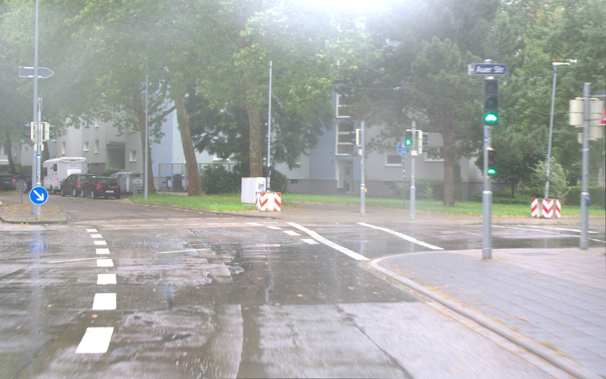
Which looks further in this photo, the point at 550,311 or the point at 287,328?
the point at 550,311

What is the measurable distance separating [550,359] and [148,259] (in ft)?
36.8

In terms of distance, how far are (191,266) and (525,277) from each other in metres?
5.51

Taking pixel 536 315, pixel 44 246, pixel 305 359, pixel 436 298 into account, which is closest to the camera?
pixel 305 359

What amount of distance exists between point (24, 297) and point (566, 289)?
2493 cm

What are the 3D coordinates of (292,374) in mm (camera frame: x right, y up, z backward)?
(-69, -1445, -8355)

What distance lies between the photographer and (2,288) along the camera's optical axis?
116ft

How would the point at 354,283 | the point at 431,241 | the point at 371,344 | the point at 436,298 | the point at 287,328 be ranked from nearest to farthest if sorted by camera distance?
1. the point at 371,344
2. the point at 287,328
3. the point at 436,298
4. the point at 354,283
5. the point at 431,241

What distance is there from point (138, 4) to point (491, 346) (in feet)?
133

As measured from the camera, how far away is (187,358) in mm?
8978

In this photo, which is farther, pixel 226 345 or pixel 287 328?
pixel 287 328

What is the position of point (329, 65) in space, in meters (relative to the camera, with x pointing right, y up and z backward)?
(1.22, 5.13, -46.53)

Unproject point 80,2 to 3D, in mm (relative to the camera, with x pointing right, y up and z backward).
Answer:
(-9130, 7572, -44887)

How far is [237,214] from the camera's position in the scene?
133ft

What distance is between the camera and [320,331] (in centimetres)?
1078

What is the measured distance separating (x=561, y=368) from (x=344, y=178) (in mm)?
71463

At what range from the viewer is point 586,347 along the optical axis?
939 cm

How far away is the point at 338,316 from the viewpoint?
11.5 metres

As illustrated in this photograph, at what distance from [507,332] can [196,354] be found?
3.19 metres

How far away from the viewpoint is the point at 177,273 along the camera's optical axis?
16.5m

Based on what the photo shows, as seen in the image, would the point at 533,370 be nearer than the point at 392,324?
Yes

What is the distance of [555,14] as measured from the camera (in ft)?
222

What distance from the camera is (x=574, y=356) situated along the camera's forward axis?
9.09 m
